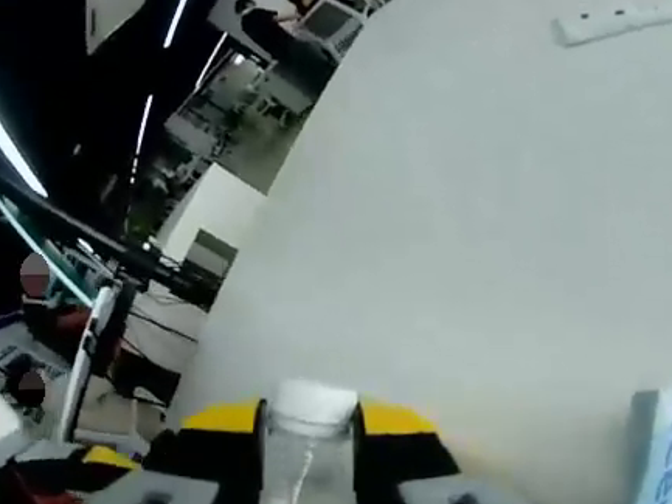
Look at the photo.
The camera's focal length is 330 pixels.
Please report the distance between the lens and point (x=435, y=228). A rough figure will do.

0.19 meters

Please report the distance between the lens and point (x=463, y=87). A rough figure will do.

0.24 meters

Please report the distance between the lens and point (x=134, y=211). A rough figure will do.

4.43 meters

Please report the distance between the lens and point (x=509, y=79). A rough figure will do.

0.20 meters

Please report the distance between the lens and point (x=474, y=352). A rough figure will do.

0.13 meters

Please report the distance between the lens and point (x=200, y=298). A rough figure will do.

0.53 meters

